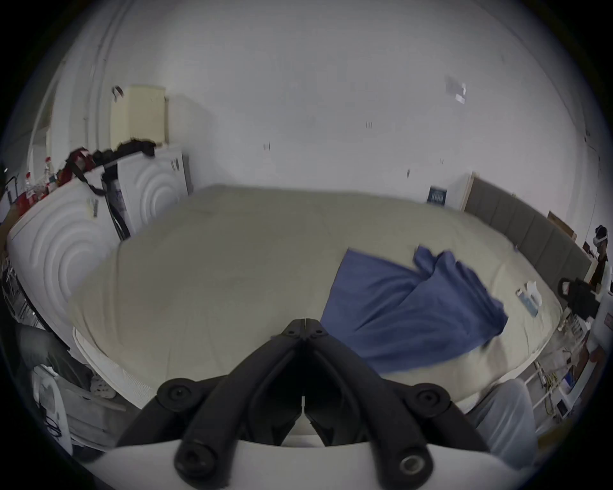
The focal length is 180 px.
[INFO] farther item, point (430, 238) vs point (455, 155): point (455, 155)
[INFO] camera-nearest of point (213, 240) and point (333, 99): point (213, 240)
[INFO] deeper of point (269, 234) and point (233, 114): point (233, 114)
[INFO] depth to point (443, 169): 1019 mm
